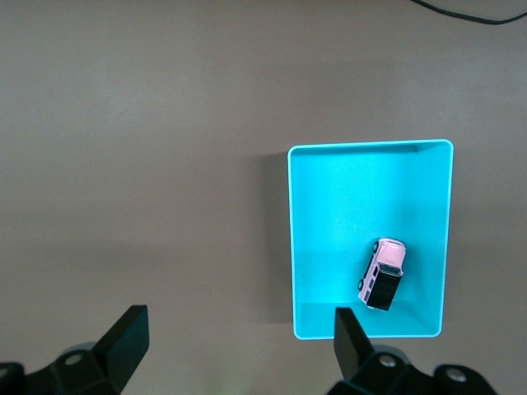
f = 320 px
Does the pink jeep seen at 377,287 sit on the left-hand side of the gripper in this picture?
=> no
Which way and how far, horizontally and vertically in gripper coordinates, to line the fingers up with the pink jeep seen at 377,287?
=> Right by 8 inches, then down by 5 inches.
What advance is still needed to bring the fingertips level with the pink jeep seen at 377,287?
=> About 15 inches.
